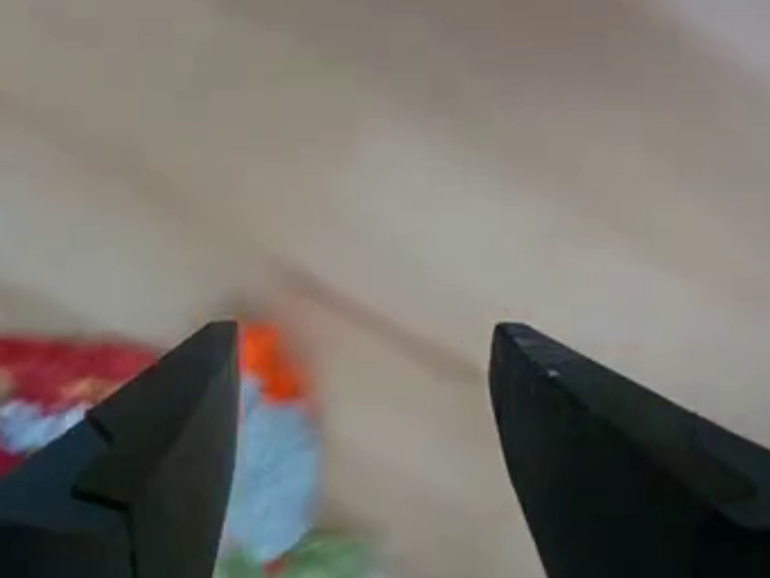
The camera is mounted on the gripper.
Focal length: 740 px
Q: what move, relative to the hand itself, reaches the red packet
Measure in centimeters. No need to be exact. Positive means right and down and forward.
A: (-9, +5, +8)
